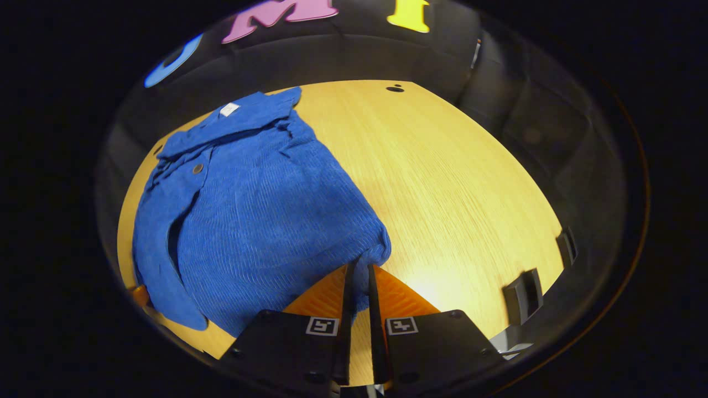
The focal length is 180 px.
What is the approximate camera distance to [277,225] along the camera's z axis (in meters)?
0.165

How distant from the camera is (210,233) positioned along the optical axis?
0.496ft

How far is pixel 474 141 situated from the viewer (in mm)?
279

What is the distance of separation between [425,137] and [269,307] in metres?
0.339

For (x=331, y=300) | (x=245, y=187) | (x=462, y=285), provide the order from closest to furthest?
1. (x=331, y=300)
2. (x=462, y=285)
3. (x=245, y=187)

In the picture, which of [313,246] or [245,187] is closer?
[313,246]

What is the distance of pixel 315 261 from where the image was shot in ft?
0.477

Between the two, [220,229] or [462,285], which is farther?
[220,229]

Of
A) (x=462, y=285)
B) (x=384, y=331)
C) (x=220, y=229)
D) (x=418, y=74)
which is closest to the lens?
(x=384, y=331)

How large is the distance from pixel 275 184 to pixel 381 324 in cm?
19.3

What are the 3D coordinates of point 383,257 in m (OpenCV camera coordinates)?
(0.024, 0.054, 0.148)

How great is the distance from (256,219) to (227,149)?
0.198 metres

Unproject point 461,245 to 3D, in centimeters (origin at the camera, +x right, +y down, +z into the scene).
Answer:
(11.3, 5.0, 16.1)

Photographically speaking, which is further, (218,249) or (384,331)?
(218,249)

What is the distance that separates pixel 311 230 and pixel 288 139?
0.585ft

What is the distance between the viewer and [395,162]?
9.05 inches

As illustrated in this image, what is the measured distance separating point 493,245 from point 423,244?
0.313 feet

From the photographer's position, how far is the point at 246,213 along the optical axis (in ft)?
0.564

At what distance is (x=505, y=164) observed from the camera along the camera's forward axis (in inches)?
9.55

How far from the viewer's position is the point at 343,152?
24.2 cm

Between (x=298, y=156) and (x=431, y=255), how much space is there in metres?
0.208

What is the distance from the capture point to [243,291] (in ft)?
0.393

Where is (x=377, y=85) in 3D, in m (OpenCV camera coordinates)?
(0.071, -0.442, 0.461)
